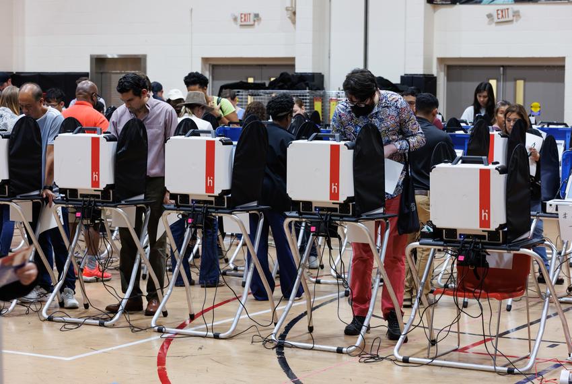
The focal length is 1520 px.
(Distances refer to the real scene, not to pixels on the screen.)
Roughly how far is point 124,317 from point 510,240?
335 centimetres

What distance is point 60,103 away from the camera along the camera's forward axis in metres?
14.6

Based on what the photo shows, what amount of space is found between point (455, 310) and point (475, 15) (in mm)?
13243

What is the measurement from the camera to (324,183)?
8.29m

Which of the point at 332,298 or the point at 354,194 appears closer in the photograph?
the point at 354,194

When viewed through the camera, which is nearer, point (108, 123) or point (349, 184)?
point (349, 184)

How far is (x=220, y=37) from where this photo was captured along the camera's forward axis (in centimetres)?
2624

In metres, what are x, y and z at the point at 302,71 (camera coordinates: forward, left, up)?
(24.64, -0.27, 1.96)

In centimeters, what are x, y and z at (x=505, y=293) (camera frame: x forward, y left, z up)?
(803, -116, -54)

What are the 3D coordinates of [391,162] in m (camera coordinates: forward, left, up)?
(8.66, -0.61, 0.17)

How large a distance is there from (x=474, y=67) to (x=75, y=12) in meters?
8.05

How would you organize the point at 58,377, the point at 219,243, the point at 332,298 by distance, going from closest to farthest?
1. the point at 58,377
2. the point at 332,298
3. the point at 219,243

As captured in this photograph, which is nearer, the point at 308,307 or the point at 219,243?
the point at 308,307

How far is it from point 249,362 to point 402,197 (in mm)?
1349

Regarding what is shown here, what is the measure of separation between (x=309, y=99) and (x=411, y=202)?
14369 mm

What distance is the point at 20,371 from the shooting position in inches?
314

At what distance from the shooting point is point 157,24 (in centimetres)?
2688

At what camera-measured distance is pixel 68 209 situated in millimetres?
11706

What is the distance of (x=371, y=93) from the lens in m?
8.61

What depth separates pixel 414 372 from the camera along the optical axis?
7924mm

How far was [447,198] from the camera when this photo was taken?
7.72 meters

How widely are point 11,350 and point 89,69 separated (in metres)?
19.7

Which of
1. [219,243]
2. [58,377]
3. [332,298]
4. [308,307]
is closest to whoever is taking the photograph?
[58,377]
